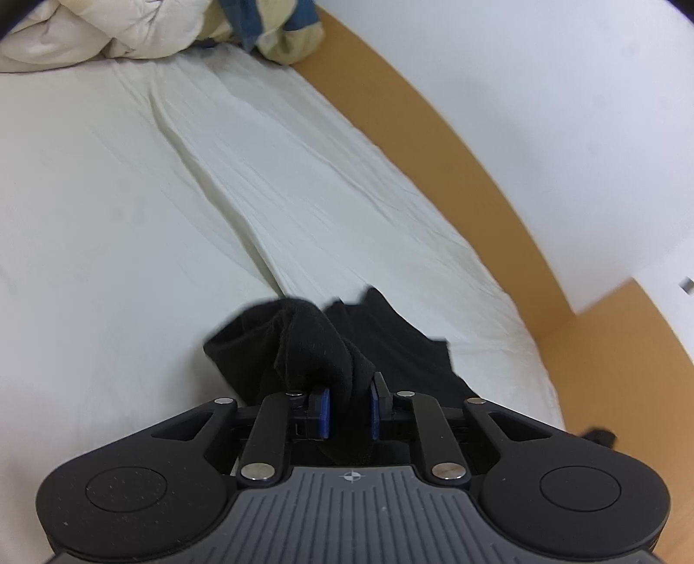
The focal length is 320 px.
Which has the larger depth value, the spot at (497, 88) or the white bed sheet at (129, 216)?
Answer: spot at (497, 88)
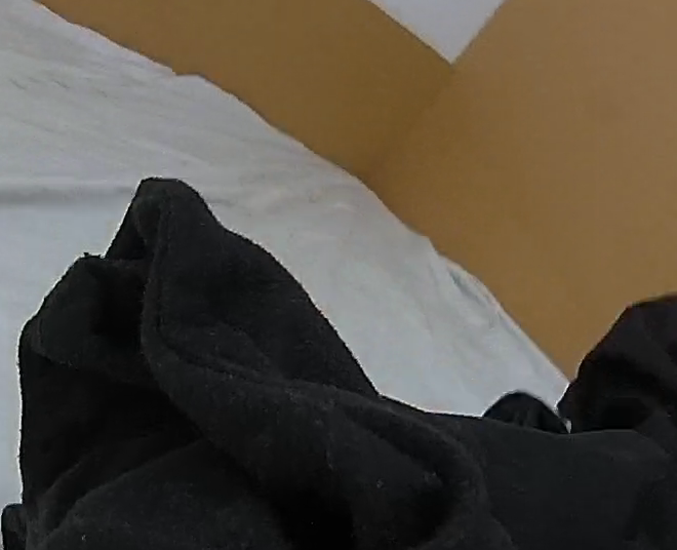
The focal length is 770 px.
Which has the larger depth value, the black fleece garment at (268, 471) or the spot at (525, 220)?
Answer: spot at (525, 220)
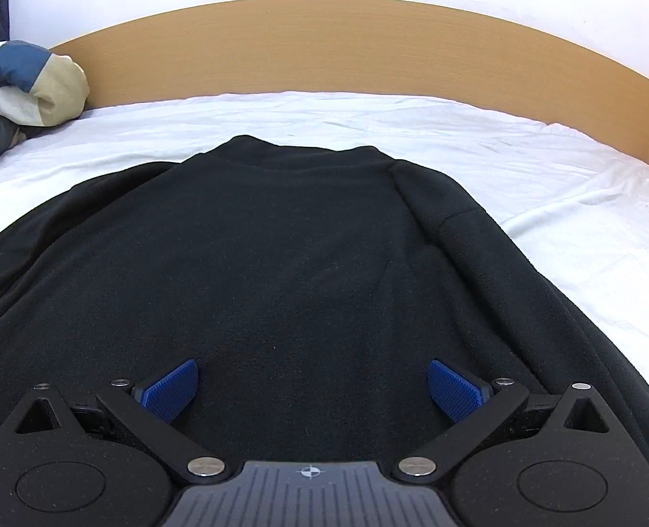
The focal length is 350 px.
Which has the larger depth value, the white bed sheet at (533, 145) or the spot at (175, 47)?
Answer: spot at (175, 47)
